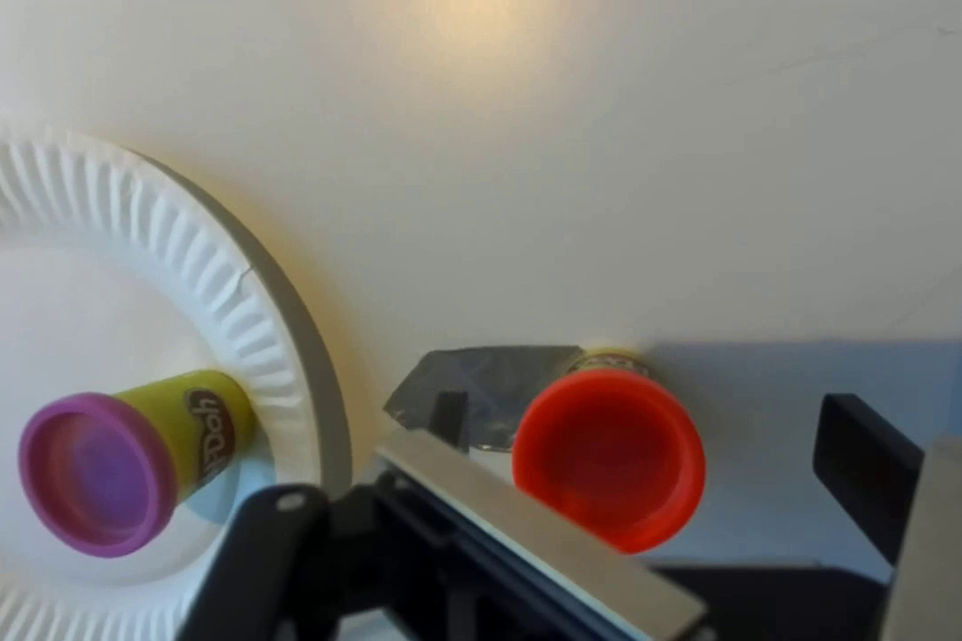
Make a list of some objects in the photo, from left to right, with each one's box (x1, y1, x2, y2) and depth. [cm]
- dark gray object: [384, 345, 583, 451]; 22.7 cm
- red play-doh can: [512, 352, 705, 554]; 17.6 cm

